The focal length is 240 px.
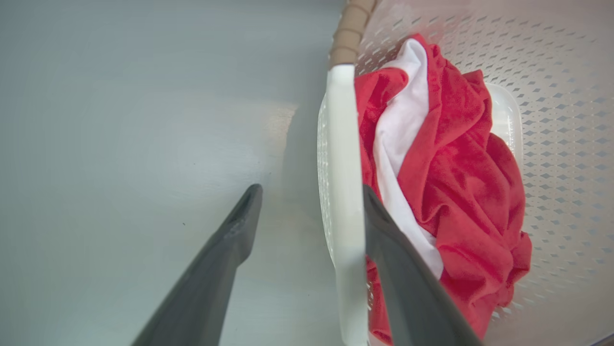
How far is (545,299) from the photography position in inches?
7.24

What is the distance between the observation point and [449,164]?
148mm

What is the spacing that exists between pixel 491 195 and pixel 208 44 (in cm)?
23.1

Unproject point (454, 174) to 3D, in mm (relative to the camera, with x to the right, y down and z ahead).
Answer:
(92, -5, 146)

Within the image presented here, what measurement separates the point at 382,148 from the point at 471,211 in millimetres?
66

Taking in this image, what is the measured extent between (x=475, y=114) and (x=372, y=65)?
7.3 centimetres

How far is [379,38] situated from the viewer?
135mm

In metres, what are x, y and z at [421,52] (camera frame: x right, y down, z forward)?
(0.071, -0.082, 0.144)

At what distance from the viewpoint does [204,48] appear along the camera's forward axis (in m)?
0.180

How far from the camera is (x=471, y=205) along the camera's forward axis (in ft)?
0.450

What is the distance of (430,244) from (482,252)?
0.029 m

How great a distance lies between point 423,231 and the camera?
0.466 feet

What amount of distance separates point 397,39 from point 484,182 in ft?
0.349

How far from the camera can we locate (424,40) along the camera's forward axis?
5.77 inches

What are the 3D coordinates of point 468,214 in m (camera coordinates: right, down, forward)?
(0.096, 0.019, 0.139)

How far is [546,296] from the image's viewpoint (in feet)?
0.608

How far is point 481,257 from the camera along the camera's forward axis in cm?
13.5

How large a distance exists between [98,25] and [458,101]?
10.39 inches
